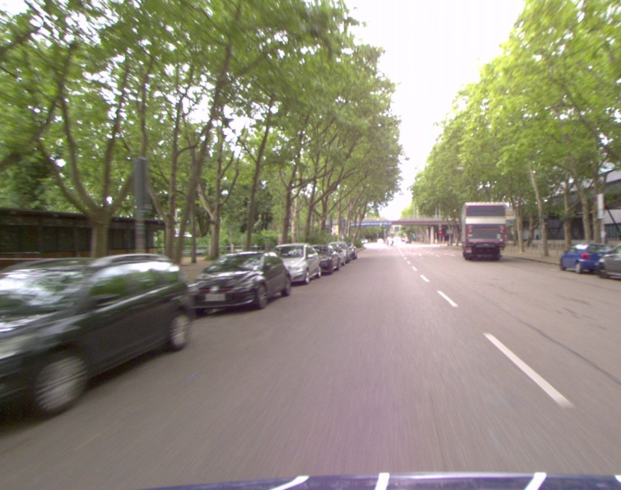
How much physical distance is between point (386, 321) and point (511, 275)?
11215 millimetres

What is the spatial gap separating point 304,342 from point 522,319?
4.29 metres

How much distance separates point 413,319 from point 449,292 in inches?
188

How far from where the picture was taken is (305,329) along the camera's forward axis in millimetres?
9092

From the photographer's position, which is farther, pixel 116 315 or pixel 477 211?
pixel 477 211

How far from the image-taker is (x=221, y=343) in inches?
336

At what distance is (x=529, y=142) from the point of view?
1020 inches

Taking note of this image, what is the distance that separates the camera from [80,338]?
5456 millimetres

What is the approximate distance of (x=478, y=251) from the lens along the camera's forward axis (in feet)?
91.9

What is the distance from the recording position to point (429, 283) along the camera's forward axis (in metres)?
16.0

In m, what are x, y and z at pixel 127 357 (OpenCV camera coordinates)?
(-2.19, 1.39, 6.20)

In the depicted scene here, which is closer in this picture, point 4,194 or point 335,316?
point 335,316

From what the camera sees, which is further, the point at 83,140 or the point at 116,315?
the point at 83,140

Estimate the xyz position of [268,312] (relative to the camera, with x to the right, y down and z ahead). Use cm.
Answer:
(-91, 168, 1175)

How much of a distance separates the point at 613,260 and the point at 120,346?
1649 cm

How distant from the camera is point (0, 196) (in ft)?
132

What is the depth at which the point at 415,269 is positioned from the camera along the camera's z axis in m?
23.2

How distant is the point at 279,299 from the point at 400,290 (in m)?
3.79

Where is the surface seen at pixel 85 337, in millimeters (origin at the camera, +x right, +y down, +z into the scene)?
(-2355, 1004, 5489)

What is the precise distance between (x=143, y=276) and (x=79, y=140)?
22.4m

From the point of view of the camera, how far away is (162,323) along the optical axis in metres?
7.00

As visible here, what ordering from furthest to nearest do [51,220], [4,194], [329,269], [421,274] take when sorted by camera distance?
[4,194], [51,220], [329,269], [421,274]

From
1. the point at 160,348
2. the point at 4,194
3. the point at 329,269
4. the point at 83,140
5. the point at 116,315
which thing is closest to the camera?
the point at 116,315
